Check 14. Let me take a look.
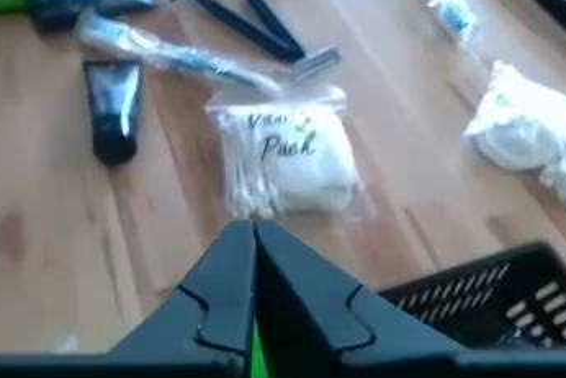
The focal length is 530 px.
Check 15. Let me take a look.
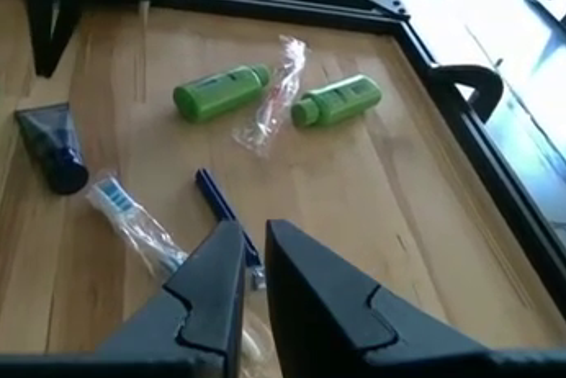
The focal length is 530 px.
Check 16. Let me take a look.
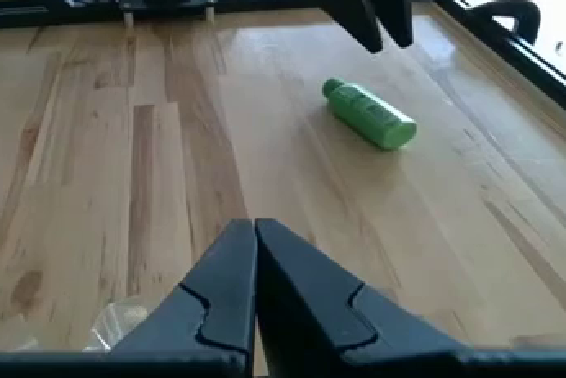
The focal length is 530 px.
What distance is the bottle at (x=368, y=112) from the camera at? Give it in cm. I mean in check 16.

That's 46.0 cm.

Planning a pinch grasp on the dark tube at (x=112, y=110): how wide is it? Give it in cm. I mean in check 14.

I'd put it at 3.3 cm.

